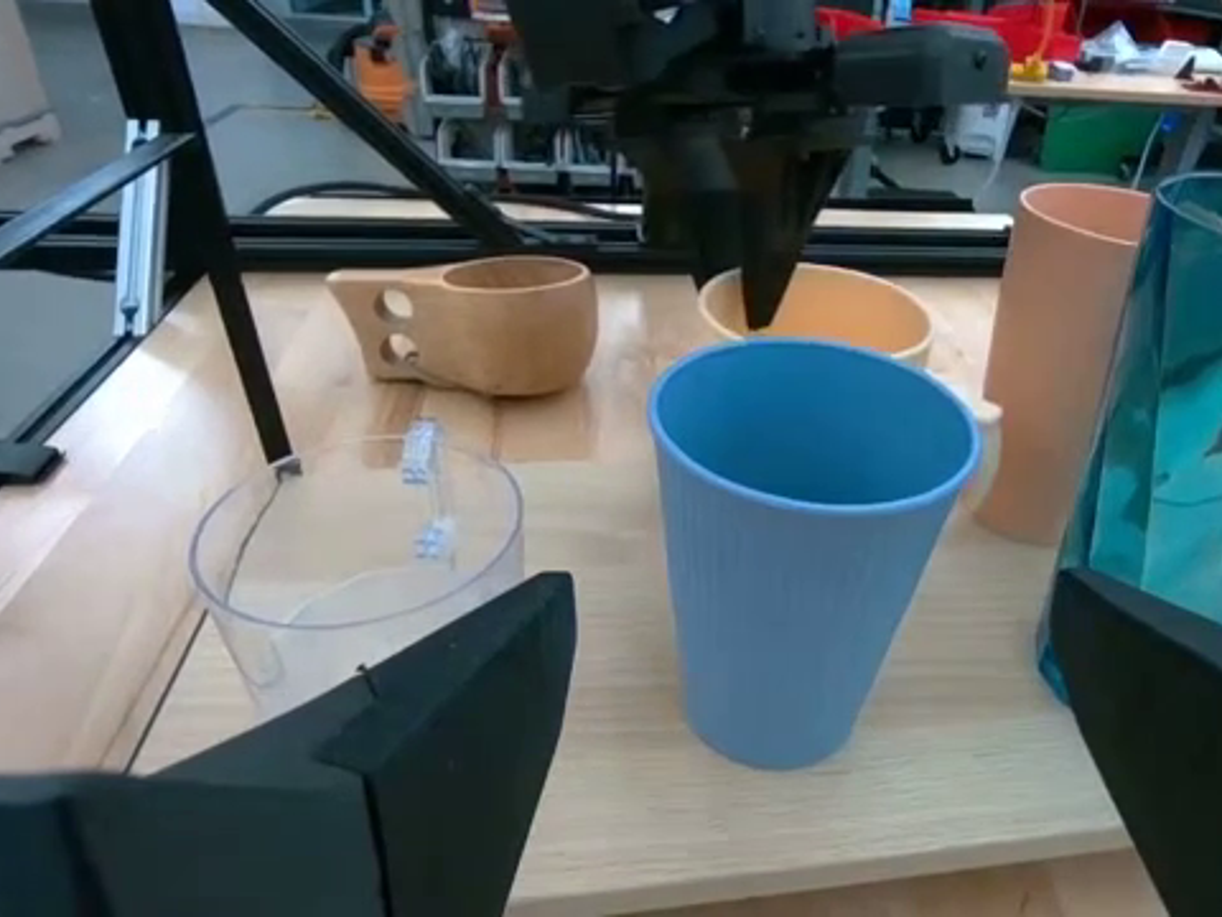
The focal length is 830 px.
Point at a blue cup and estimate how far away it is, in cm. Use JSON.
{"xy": [815, 441], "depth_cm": 24.8}
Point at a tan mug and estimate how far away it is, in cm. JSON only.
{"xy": [487, 327], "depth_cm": 45.7}
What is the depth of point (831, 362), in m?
0.24
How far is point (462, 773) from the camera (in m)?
0.07
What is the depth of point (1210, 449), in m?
0.20
